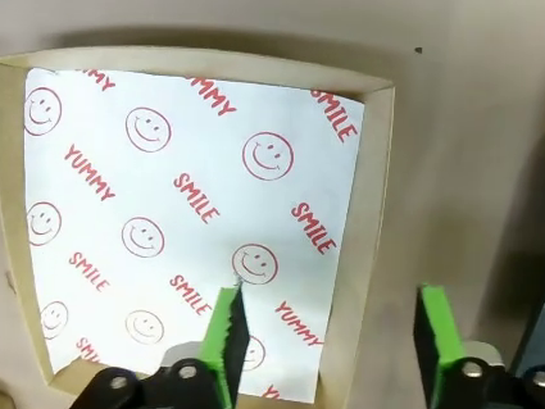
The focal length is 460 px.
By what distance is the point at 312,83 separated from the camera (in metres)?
0.15

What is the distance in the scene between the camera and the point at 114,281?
0.628 ft

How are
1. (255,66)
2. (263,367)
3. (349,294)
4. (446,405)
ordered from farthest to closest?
1. (263,367)
2. (349,294)
3. (255,66)
4. (446,405)

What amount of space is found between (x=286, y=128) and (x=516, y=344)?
5.37 inches

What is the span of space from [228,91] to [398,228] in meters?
0.08

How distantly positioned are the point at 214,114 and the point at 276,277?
6.7cm

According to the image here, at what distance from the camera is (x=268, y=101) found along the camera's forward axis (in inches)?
6.05

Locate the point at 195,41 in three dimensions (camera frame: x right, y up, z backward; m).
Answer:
(-0.027, 0.055, -0.151)

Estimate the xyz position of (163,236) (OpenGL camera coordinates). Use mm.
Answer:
(-43, -13, -181)

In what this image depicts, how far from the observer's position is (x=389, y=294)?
0.18 metres

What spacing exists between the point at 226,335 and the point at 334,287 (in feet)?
0.20

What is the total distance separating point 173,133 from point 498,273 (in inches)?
5.32

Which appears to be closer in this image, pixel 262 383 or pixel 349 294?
pixel 349 294

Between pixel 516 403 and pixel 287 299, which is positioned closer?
pixel 516 403

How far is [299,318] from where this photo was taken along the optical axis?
186mm

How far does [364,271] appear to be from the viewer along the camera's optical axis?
158 millimetres

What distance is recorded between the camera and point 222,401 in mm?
112

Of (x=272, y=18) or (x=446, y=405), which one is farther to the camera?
(x=272, y=18)

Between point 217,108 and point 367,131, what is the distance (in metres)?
0.05

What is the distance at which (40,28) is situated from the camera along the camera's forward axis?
0.16 meters

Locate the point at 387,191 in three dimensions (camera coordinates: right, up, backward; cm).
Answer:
(4.1, 0.4, -16.2)

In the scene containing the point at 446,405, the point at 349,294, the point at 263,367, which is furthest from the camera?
the point at 263,367

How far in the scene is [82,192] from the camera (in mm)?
177
